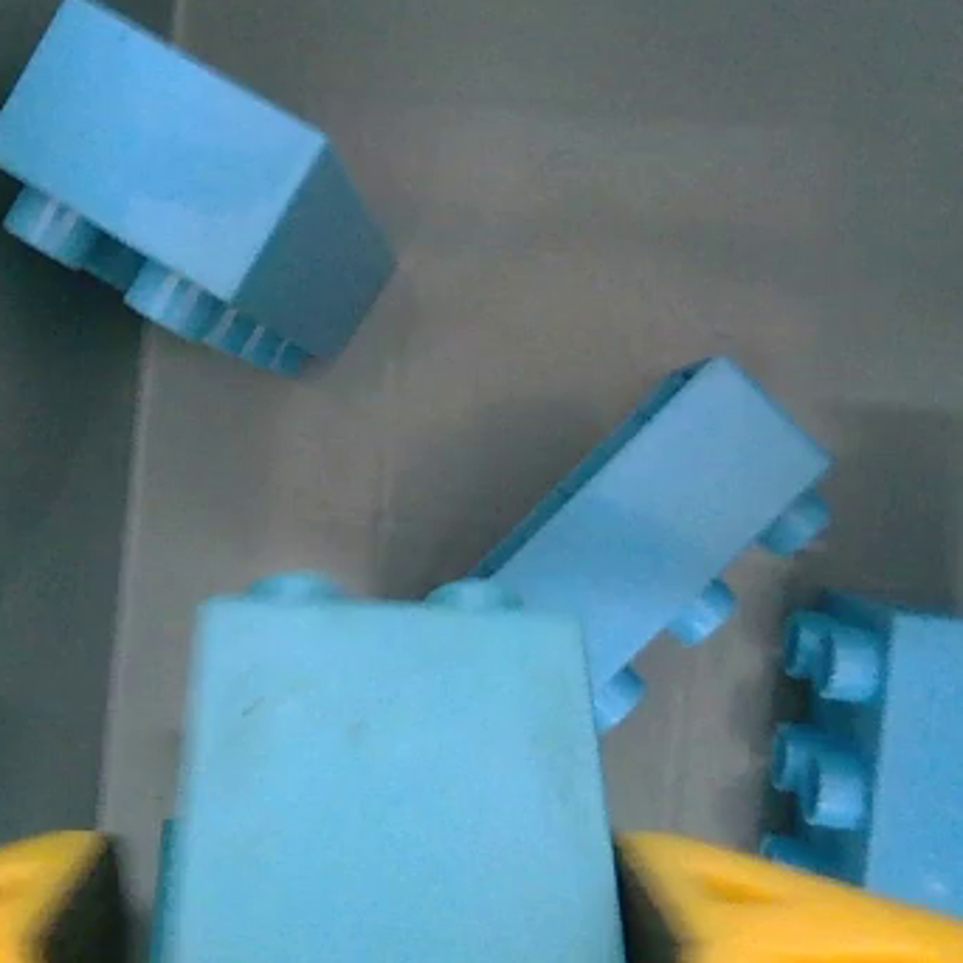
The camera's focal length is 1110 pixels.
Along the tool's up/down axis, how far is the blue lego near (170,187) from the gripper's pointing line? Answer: 5.0 cm up
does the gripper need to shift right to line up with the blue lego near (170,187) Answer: no
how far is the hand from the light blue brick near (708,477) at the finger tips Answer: 6.7 cm
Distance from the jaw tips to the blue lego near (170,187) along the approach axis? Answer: 4.2 cm
